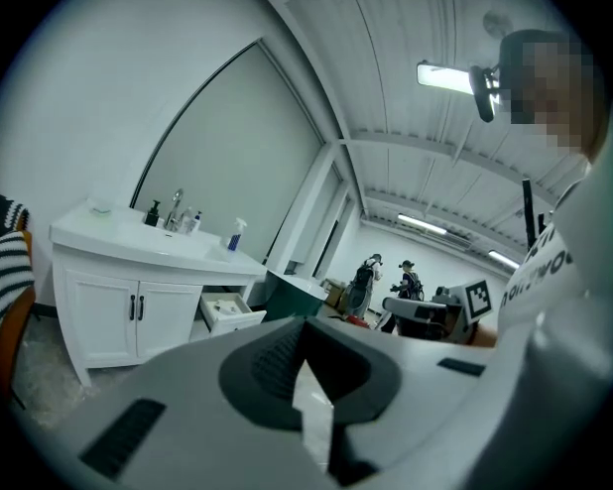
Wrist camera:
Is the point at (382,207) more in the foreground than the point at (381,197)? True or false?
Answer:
false
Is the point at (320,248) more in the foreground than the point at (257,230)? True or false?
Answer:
false
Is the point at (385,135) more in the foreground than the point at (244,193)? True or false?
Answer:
false
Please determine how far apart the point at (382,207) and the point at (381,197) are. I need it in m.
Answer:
0.6 meters or so.
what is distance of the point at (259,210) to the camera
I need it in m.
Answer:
Close to 1.5 meters.
